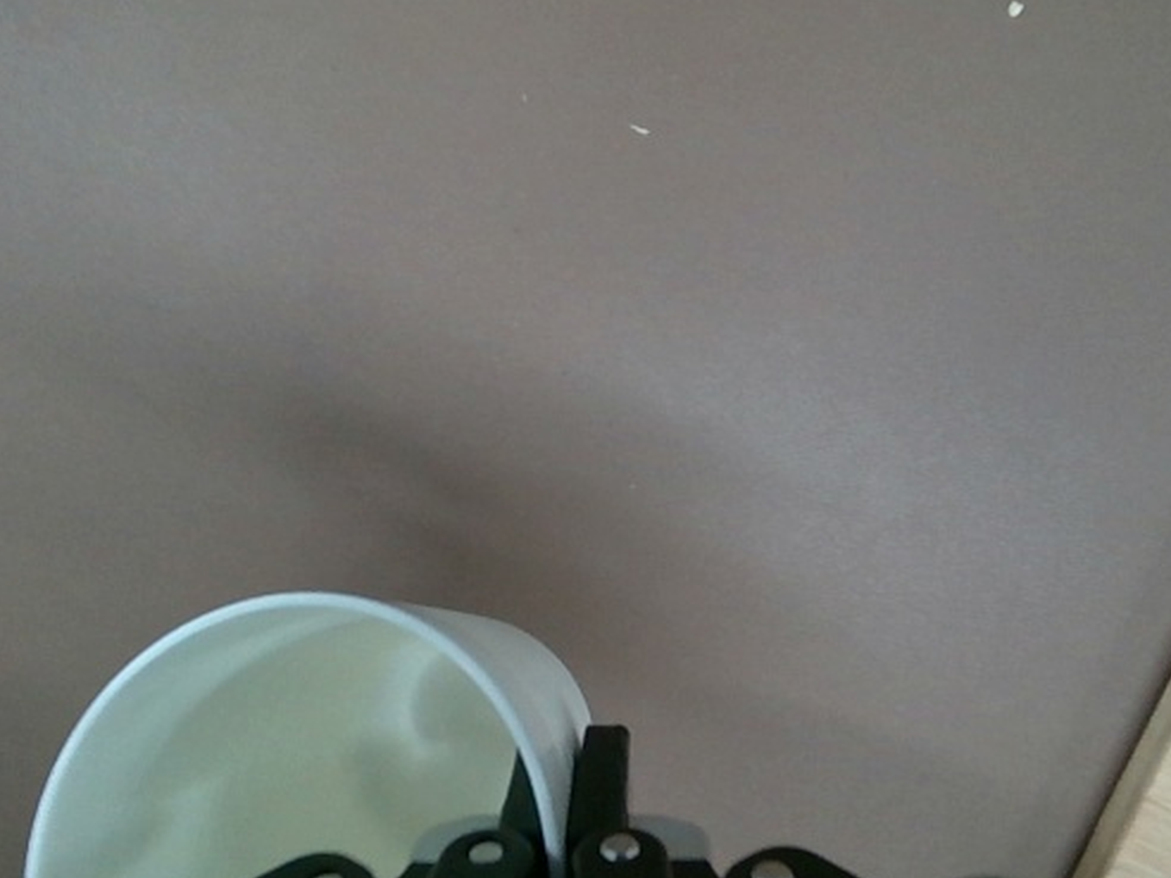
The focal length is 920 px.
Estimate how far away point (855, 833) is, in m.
0.290
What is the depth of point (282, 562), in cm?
30.1
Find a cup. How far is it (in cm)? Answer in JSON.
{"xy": [291, 724], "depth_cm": 18.0}
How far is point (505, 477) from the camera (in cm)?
29.8
